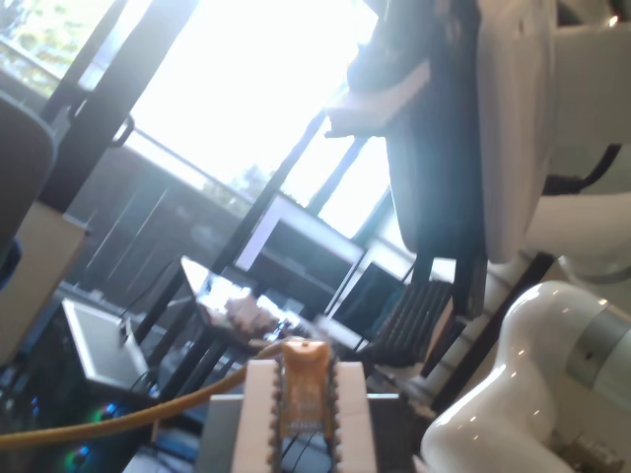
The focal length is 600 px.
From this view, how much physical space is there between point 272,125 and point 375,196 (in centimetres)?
61.4

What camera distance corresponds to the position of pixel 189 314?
6.568 ft

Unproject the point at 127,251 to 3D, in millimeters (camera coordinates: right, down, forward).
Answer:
(-916, 52, 2927)

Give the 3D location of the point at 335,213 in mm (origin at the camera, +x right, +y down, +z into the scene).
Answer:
(95, -138, 3002)

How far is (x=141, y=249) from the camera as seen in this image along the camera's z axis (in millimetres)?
2931

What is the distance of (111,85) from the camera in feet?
7.412

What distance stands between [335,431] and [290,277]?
2.055m

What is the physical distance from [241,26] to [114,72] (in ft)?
2.453

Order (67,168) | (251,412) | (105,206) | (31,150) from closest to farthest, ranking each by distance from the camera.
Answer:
(251,412)
(31,150)
(67,168)
(105,206)

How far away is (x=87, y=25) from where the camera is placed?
2.513 m

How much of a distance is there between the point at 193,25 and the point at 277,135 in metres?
0.626

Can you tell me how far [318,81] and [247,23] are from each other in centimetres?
42.5

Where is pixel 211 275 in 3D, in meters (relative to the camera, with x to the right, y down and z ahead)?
(-0.381, 0.125, 2.178)

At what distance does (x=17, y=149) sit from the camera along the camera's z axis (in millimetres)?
1422

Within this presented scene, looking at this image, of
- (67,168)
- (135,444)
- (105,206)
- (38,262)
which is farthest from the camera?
(105,206)

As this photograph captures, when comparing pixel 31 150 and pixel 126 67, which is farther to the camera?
pixel 126 67

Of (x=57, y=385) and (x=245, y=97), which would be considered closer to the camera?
(x=57, y=385)

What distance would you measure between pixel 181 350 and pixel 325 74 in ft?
5.150

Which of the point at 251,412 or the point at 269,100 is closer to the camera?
the point at 251,412

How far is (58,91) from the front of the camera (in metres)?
2.296

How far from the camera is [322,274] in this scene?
221.4 cm

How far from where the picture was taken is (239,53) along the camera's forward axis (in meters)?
2.811

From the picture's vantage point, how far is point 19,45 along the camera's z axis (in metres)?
2.488
